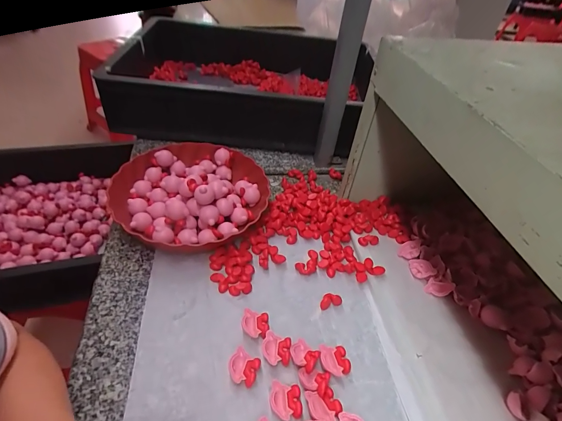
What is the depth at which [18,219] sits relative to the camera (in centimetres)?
73.2

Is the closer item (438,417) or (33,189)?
(438,417)

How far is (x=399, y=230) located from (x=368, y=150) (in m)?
0.141

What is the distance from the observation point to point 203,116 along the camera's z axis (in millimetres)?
702

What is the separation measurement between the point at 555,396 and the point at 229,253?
0.411 metres

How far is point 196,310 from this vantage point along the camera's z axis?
0.425 metres

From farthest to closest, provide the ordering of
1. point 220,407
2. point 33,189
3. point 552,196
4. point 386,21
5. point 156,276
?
point 386,21 > point 33,189 > point 156,276 > point 220,407 > point 552,196

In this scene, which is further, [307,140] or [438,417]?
[307,140]

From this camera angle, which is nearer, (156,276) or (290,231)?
(156,276)

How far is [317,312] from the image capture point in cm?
44.3

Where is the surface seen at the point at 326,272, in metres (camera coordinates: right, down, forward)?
(0.067, 0.091, 0.488)

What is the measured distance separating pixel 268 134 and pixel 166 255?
12.91 inches

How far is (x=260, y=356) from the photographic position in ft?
1.257

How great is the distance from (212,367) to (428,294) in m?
0.302

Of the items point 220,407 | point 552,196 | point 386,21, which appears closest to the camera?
point 552,196

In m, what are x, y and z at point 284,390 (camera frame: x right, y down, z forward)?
(0.004, 0.195, 0.357)

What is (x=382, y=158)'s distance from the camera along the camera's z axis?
0.520 m

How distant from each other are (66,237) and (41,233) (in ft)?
0.158

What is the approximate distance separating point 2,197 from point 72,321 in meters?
0.363

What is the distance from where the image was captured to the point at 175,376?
14.37 inches

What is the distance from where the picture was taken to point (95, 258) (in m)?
0.600

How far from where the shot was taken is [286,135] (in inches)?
26.97

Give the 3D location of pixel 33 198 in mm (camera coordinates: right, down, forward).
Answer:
(-588, -28, 785)
